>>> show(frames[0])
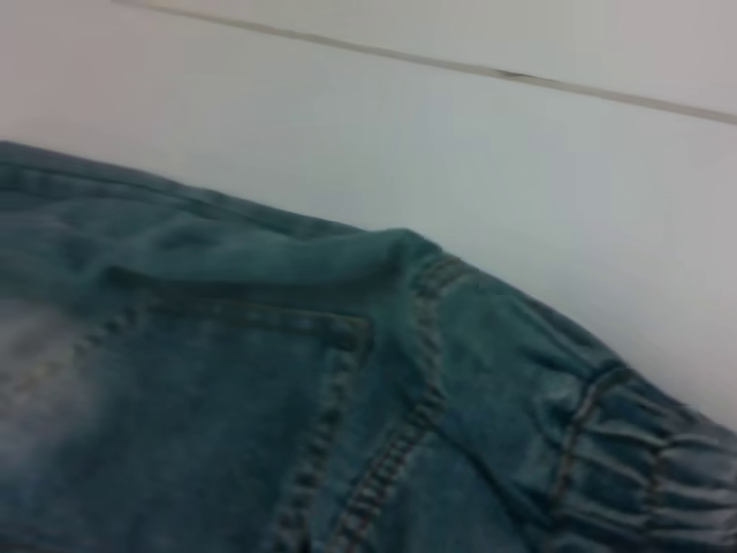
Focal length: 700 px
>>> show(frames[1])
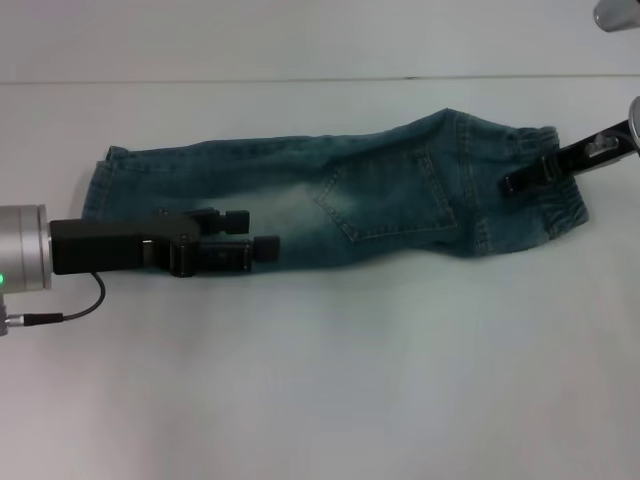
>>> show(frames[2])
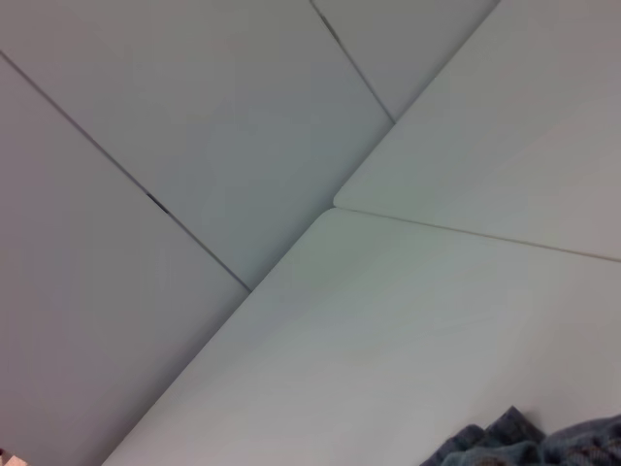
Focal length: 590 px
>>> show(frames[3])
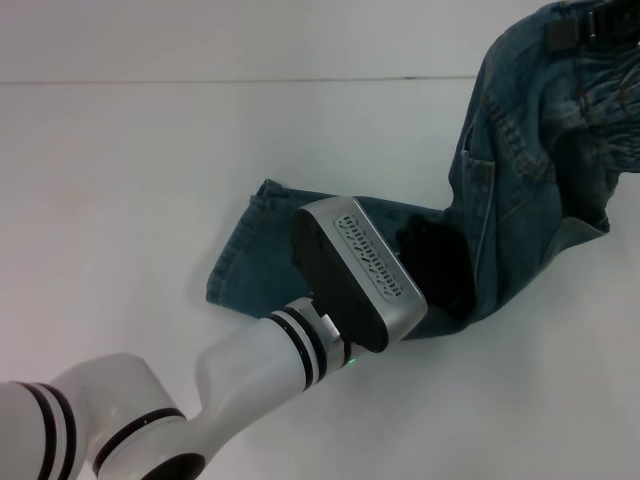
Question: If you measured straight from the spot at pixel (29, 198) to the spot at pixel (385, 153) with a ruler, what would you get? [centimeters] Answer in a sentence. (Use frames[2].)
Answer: The spot at pixel (385, 153) lies at a distance from the spot at pixel (29, 198) of about 53.8 cm.

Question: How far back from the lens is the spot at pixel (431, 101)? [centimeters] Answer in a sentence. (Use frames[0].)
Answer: The range from the camera to the spot at pixel (431, 101) is 32.8 cm.

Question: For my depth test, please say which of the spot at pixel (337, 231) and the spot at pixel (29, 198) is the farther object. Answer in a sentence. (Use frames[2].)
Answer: Given the spot at pixel (337, 231) and the spot at pixel (29, 198), the farther one from the lens is the spot at pixel (337, 231).

